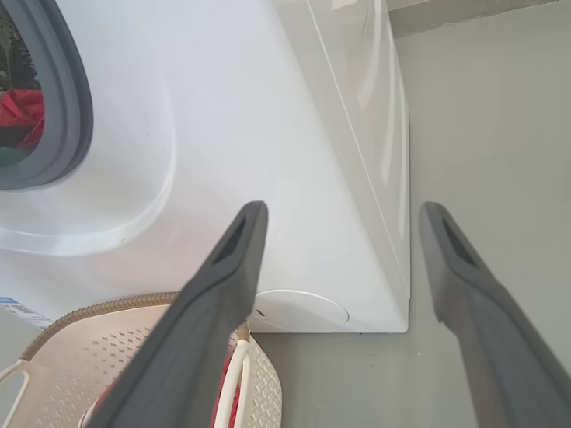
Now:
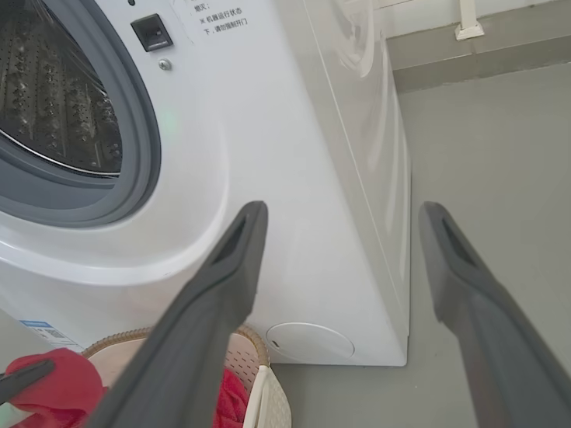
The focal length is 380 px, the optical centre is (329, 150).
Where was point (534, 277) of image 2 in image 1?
[550, 229]
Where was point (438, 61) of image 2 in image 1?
[437, 0]
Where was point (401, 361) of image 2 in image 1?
[401, 327]
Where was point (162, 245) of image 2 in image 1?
[116, 207]
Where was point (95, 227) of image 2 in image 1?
[36, 188]
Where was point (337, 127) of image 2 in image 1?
[312, 38]
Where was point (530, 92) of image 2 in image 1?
[539, 30]
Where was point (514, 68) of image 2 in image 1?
[521, 5]
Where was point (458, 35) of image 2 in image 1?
out of view
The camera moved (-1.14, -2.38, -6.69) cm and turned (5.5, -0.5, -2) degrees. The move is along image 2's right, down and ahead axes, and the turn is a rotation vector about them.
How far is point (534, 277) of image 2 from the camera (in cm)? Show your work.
Same point in image 1: (550, 229)
Lens distortion: small
Without the rotation = (550, 229) rotated by (-5.5, 0.5, 2) degrees = (557, 277)
Shift in x = 557 - 534 = 23 px
Pixels from centre = 557 - 329 = 228 px
Depth = (focal length · move right - pixels from centre · move ahead) / shift = (380 · (-1.14) - 228 · (-6.69)) / 23 = (-433.2 - (-1525.32)) / 23 = 1092.12 / 23 = 47.5 cm
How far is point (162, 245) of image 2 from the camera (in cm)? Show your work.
Same point in image 1: (116, 207)
Lens distortion: small
Without the rotation = (116, 207) rotated by (-5.5, 0.5, 2) degrees = (114, 237)
Shift in x = 114 - 162 = -48 px
Pixels from centre = 114 - 329 = -215 px
Depth = (focal length · move right - pixels from centre · move ahead) / shift = (380 · (-1.14) - (-215) · (-6.69)) / (-48) = (-433.2 - 1438.35) / (-48) = -1871.55 / (-48) = 39.0 cm
